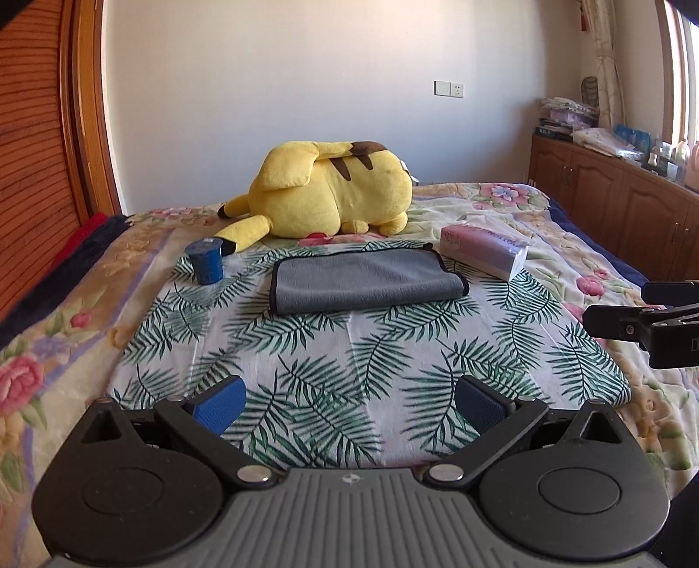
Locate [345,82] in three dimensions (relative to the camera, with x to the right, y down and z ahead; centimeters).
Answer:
(-3.8, -109.1, 134.5)

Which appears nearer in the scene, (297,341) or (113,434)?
(113,434)

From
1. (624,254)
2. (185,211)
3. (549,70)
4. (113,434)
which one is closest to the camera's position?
(113,434)

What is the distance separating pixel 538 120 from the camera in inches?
58.46

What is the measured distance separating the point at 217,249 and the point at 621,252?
59.43 inches

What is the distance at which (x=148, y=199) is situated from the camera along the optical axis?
1521mm

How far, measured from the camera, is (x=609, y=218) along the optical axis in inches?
43.24

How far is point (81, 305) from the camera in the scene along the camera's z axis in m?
0.438

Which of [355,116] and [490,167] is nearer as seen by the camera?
[355,116]

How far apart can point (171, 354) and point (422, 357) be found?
312 mm

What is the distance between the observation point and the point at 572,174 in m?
1.295

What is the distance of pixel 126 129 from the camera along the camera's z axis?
126.4 centimetres

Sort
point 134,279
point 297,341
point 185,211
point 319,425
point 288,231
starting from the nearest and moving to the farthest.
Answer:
point 319,425 → point 297,341 → point 134,279 → point 288,231 → point 185,211

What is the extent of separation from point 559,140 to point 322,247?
1.567 metres

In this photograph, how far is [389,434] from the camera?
278 millimetres

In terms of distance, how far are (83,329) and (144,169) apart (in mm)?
1469

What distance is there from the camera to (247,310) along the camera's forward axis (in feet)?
1.476

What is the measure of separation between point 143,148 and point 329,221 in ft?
4.710

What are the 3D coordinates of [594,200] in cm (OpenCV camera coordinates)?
(114.9, -48.9, 118.0)

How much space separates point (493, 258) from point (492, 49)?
1.595 metres

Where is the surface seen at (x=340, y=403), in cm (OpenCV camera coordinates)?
(-1.3, 10.0, 31.4)

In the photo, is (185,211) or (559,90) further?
(559,90)

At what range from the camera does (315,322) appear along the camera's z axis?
42.5 centimetres
